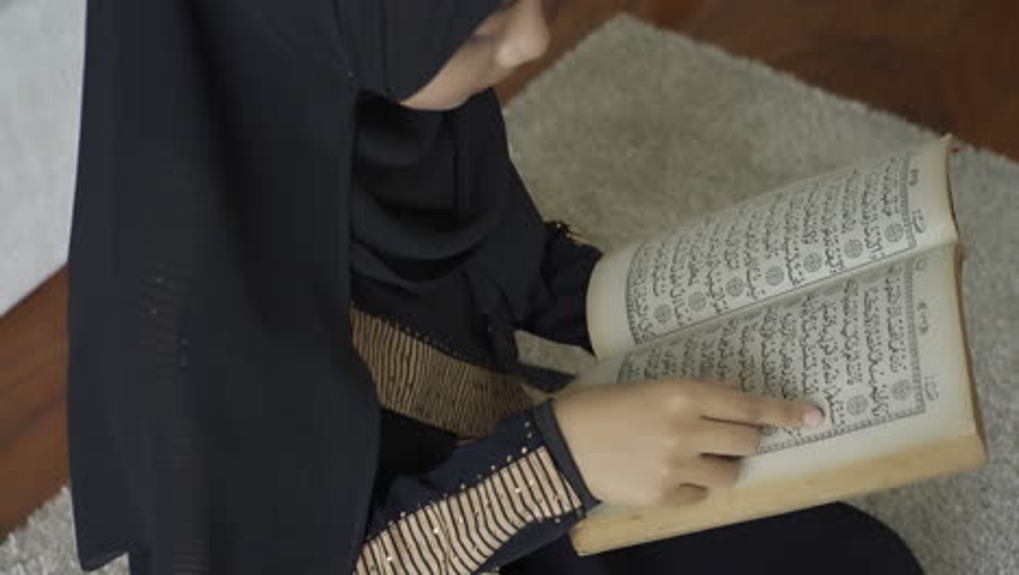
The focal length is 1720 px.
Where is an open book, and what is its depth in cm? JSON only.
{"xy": [804, 336], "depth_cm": 97.4}
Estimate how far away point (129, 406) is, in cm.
95.7
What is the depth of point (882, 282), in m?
0.97
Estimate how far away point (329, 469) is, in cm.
99.1
